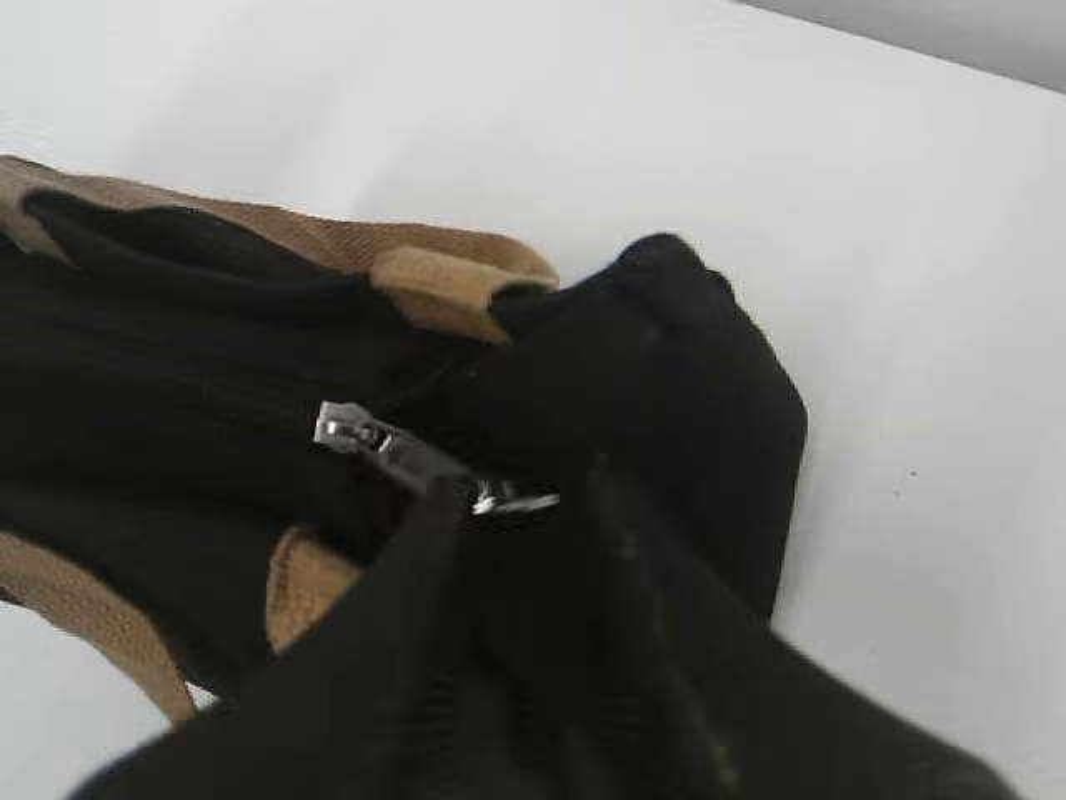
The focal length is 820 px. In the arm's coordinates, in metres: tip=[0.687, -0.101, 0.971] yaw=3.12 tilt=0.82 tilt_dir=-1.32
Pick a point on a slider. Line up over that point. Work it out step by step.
Slider: pixel (358, 437)
Where the gripper would land: (662, 615)
Offset right in the image ≈ -0.028 m
Offset up in the image ≈ 0.018 m
Image right, in the arm's axes = (cos(yaw), sin(yaw)) = (cos(3.12), sin(3.12)) = (-1.000, 0.022)
Image up, in the arm's axes = (-sin(yaw), cos(yaw)) = (-0.022, -1.000)
Move = offset right * image right + offset up * image up = -0.028 * (-1.000, 0.022) + 0.018 * (-0.022, -1.000) = (0.028, -0.019) m
Goal = tip + move = (0.687, -0.101) + (0.028, -0.019) = (0.715, -0.120) m
Distance to move = sqrt(0.028^2 + (-0.019)^2) = 0.034 m
Already lined up (within 0.02 m)? 0.034 >= 0.02, so no
